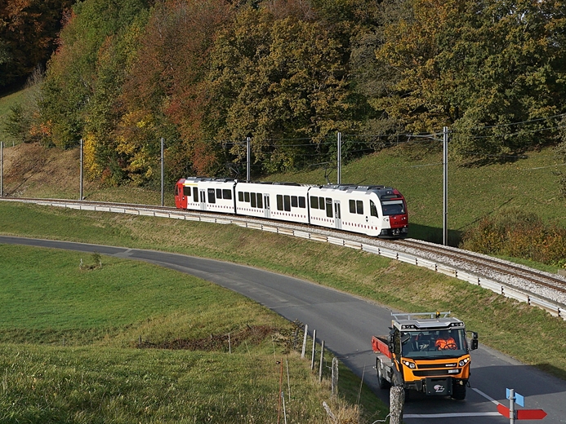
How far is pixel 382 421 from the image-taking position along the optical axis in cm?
1561

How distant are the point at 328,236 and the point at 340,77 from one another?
28417mm

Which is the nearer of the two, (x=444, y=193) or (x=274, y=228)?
(x=444, y=193)

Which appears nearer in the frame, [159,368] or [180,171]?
[159,368]

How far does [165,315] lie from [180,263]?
1587cm

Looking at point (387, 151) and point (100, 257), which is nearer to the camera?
point (100, 257)

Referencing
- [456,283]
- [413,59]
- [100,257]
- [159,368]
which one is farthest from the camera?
[413,59]

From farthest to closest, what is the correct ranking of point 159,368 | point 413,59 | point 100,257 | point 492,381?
1. point 413,59
2. point 100,257
3. point 492,381
4. point 159,368

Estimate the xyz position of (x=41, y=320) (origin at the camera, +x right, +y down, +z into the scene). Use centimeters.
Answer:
(-1092, 488, 3109)

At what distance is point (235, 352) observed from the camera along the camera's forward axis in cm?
2412

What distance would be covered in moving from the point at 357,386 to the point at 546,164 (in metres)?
40.6

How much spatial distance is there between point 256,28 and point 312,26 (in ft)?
18.9

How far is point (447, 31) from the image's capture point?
61748mm

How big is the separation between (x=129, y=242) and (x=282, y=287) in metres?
23.1

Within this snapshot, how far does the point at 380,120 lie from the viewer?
66494 millimetres

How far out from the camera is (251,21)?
71239 millimetres

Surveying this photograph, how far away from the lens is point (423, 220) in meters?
54.5

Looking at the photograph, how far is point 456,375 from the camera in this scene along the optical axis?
1962 cm

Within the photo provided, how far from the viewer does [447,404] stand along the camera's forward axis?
20320 millimetres

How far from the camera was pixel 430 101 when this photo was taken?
6243 centimetres

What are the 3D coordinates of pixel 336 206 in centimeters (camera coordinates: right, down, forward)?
(357, -37, 4699)

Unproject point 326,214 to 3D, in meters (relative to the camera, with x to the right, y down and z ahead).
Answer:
(2.98, 0.13, 48.08)

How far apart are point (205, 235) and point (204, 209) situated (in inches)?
254
